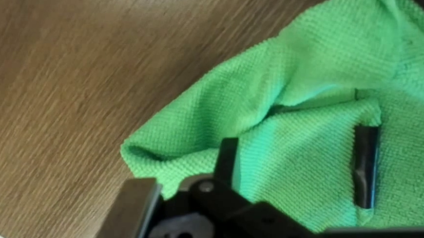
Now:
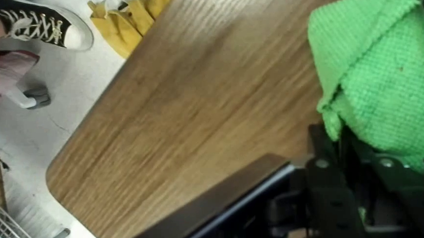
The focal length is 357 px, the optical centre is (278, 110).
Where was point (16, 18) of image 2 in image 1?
out of view
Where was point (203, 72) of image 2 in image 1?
out of view
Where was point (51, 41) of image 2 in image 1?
out of view
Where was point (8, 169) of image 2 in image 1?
out of view
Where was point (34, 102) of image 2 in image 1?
out of view
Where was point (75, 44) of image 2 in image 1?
out of view
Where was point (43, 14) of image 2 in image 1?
out of view
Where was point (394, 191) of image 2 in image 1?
on the gripper
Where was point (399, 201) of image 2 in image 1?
on the gripper
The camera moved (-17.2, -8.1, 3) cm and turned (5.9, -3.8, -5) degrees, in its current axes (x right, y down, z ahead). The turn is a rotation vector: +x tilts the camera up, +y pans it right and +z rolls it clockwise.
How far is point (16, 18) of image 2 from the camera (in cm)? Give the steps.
Same point in image 1: out of view, so can't triangulate
Estimated depth ≈ 86.5 cm
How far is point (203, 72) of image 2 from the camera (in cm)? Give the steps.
Same point in image 1: out of view, so can't triangulate
Estimated depth ≈ 18.6 cm
